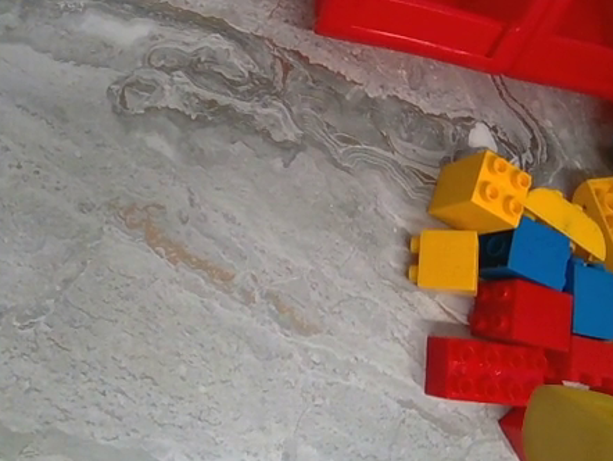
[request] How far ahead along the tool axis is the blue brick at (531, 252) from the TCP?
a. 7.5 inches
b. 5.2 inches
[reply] a. 7.5 inches
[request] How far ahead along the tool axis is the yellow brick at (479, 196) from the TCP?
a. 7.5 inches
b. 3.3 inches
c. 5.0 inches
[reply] a. 7.5 inches
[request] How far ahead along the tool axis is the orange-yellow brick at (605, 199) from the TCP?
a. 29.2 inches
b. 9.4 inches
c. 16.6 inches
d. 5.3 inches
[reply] b. 9.4 inches
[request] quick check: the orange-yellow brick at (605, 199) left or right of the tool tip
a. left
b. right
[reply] b. right
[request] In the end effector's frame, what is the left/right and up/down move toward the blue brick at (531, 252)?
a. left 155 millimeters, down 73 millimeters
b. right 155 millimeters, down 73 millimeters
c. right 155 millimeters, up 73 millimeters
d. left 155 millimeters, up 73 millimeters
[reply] b. right 155 millimeters, down 73 millimeters
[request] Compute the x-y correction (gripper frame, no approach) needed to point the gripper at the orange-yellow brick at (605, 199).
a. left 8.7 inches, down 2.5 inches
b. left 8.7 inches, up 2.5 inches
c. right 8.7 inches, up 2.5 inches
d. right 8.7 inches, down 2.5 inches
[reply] d. right 8.7 inches, down 2.5 inches
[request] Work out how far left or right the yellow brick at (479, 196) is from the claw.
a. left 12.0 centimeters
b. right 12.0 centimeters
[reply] b. right 12.0 centimeters
